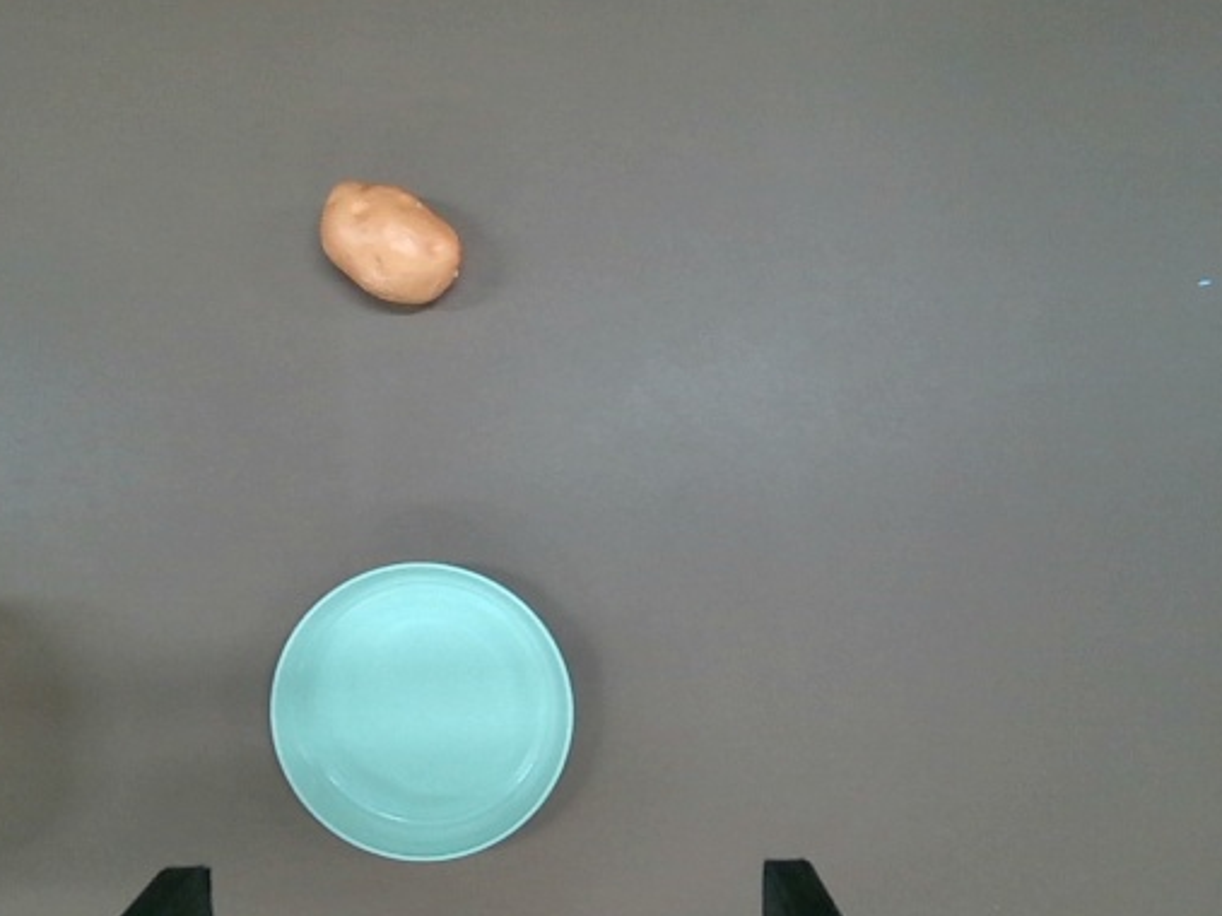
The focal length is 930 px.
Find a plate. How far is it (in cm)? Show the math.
Position in the image: (418, 688)
Opposite edges: (271, 711), (572, 711)
Span in pixels = 572 − 271 = 301 px
Physical span ≈ 19.9 cm
Depth = focal length × physical span ÷ span in pixels = 930 × 19.9 ÷ 301 = 61.5 cm
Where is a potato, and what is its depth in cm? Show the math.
Position in the image: (396, 249)
Opposite edges: (330, 192), (444, 289)
Span in pixels = √((444 − 330)² + (289 − 192)²) = 150 px
Physical span ≈ 9.2 cm
Depth = focal length × physical span ÷ span in pixels = 930 × 9.2 ÷ 150 = 57.0 cm
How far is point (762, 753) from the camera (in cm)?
63.9
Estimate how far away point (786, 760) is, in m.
0.639
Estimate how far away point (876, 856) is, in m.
0.642
